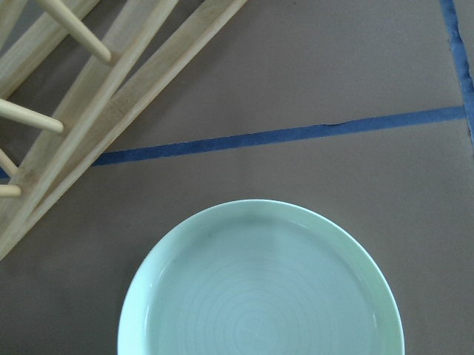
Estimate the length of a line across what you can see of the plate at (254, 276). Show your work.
Actual size ≈ 16.6 cm
Edges: (134, 277), (383, 277)
Apparent size = 383 - 134 = 249 px
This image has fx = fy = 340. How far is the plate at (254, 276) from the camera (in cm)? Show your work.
Distance from the camera = focal length * actual size / apparent size = 340 * 16.6 / 249 = 22.7 cm
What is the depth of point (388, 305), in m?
0.220
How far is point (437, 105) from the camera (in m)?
0.250
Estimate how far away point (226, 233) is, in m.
0.248
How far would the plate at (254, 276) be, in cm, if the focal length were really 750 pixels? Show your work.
Distance from the camera = focal length * actual size / apparent size = 750 * 16.6 / 249 = 50.0 cm
